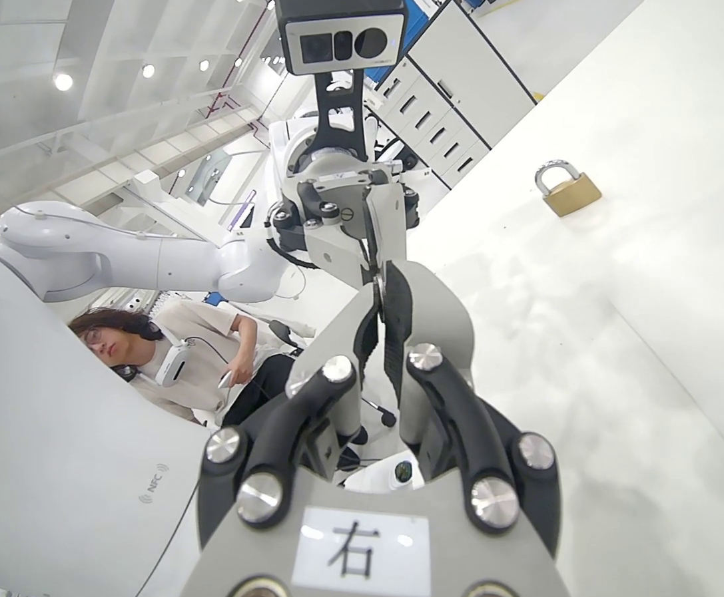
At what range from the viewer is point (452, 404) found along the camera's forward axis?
73 mm

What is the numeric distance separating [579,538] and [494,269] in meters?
0.263

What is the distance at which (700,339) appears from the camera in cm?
17.5

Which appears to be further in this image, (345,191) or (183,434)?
(183,434)

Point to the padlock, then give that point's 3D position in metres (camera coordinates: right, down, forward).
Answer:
(567, 190), at (0.206, -0.107, 0.302)

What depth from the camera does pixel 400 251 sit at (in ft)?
0.535

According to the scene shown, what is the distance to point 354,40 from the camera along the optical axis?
155mm

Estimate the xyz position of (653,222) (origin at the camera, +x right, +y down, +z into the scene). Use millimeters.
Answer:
(231, -60, 236)

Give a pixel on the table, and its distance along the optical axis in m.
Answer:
(669, 113), 0.271 m

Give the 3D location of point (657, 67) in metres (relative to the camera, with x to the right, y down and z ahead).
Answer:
(0.330, -0.257, 0.312)

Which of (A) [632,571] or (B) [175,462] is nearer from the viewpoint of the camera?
(A) [632,571]

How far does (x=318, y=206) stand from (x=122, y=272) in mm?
437

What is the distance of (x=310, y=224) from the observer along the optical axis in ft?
0.584

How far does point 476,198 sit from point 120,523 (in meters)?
0.610

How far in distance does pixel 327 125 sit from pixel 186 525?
41.4cm

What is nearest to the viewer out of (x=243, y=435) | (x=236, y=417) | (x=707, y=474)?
(x=243, y=435)

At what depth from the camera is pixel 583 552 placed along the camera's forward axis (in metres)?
0.172

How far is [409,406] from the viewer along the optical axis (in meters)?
0.089

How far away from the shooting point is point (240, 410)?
4.331 ft
